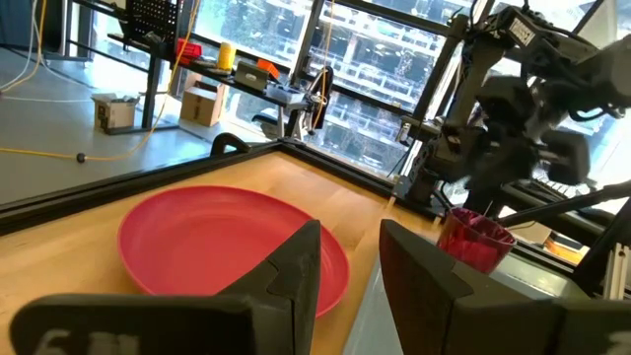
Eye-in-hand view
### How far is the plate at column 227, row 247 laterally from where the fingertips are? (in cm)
left: 11.9

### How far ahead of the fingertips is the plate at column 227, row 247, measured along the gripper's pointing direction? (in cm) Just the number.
23.1

